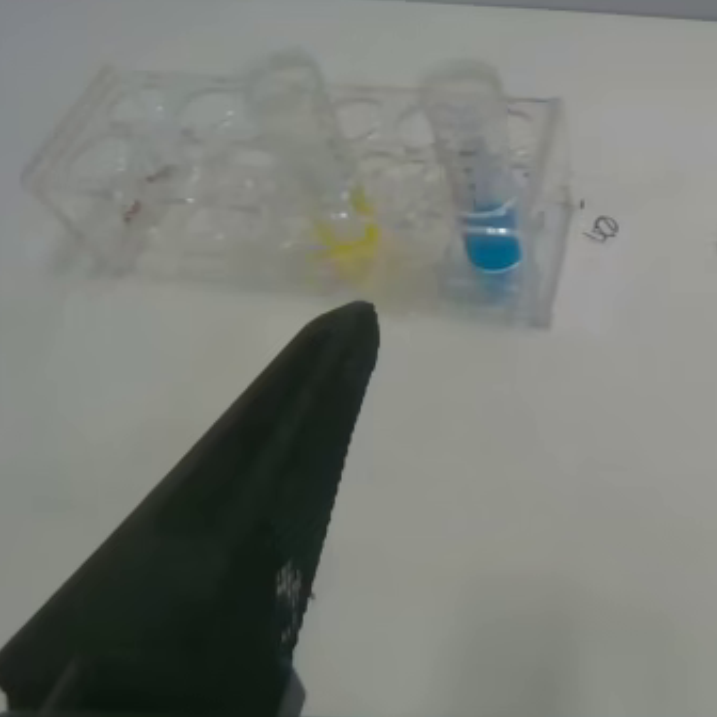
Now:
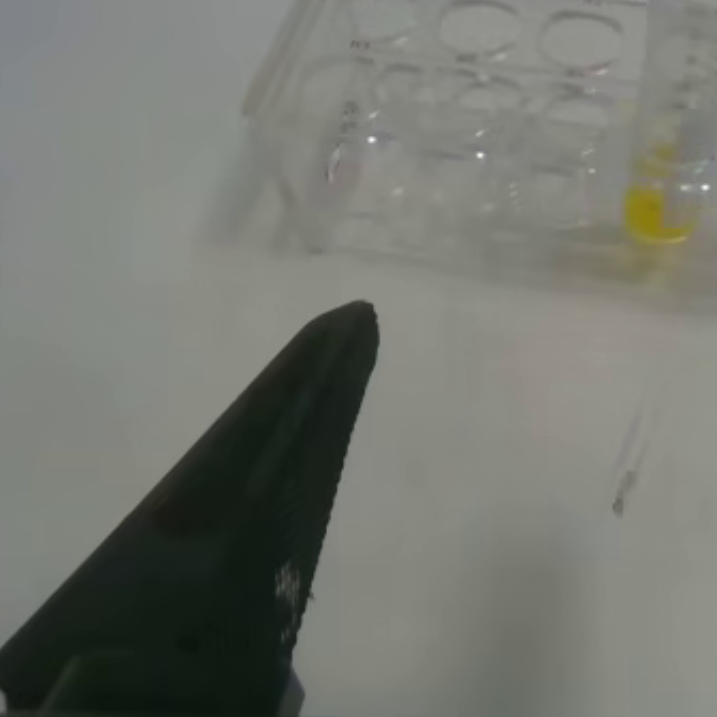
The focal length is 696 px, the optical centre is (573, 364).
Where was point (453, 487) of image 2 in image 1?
[179, 443]
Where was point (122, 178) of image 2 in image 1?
out of view
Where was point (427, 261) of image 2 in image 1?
[196, 279]
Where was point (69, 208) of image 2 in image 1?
out of view
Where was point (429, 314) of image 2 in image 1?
[189, 319]
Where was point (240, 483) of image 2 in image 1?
on the gripper
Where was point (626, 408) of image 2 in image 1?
hidden
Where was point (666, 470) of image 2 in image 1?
hidden
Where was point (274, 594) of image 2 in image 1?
on the gripper
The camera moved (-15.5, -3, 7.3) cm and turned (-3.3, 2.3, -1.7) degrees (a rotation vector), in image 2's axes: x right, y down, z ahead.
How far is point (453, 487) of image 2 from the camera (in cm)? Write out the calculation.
Same point in image 1: (179, 443)
Lens distortion: small
With the camera's turn undone = (179, 443) rotated by (3.3, -2.3, 1.7) degrees = (141, 392)
Parallax in x = 141 - 453 = -312 px
Pixels from centre = 141 - 573 = -432 px
Depth = (focal length * move right - pixels from centre * move ahead) / parallax = (696 * (-15.5) - (-432) * 7.3) / (-312) = (-10788 - (-3153.6)) / (-312) = -7634.4 / (-312) = 24.5 cm
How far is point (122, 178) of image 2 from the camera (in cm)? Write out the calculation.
Same point in image 1: out of view, so can't triangulate
Depth by eye ~ 30.4 cm
